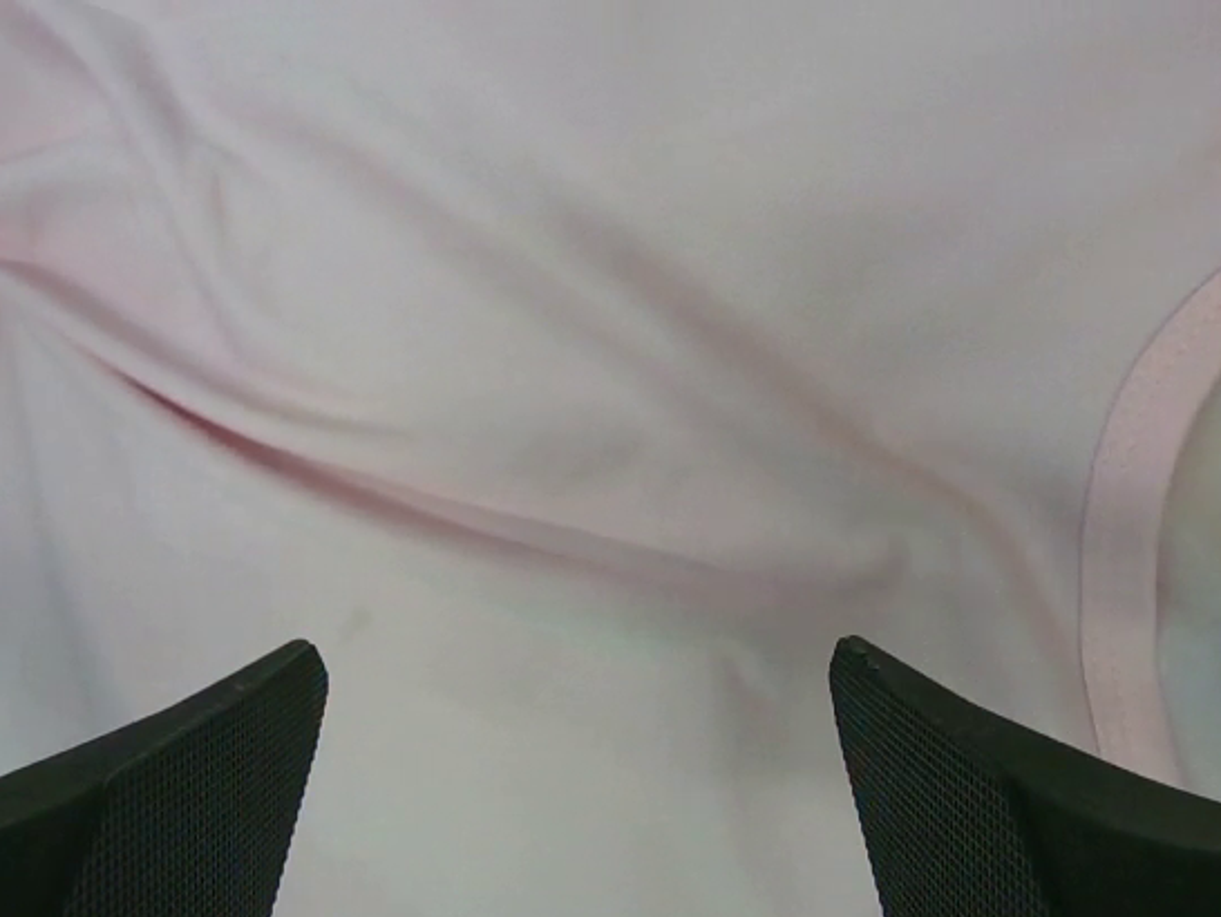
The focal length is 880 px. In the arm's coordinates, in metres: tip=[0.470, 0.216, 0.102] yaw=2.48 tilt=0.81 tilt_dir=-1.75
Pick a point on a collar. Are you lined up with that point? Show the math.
Collar: pixel (1139, 448)
Going straight down, the gripper lands at: (731, 565)
Offset right in the picture ≈ 0.088 m
Offset up in the picture ≈ 0.032 m
Picture right, in the arm's axes = (cos(yaw), sin(yaw)) = (cos(2.48), sin(2.48)) = (-0.789, 0.614)
Picture up, in the arm's axes = (-sin(yaw), cos(yaw)) = (-0.614, -0.789)
Move = offset right × picture right + offset up × picture up = 0.088 × (-0.789, 0.614) + 0.032 × (-0.614, -0.789) = (-0.089, 0.029) m
Goal = tip + move = (0.470, 0.216) + (-0.089, 0.029) = (0.381, 0.245) m
Distance to move = √((-0.089)² + 0.029²) = 0.094 m
Lined up (within 0.02 m)? 0.094 ≥ 0.02, so no
